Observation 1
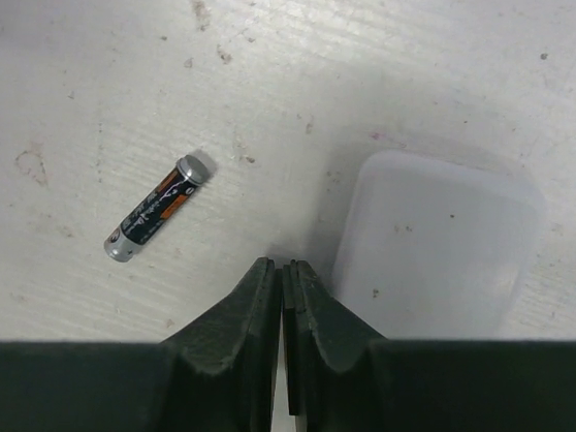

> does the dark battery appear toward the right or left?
left
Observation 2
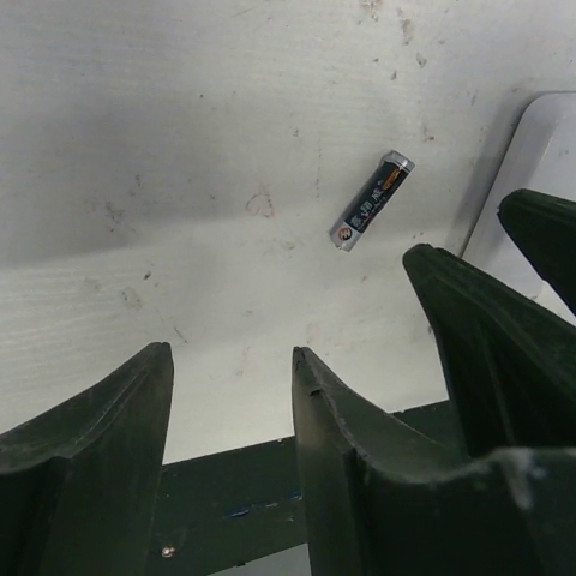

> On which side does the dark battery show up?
right
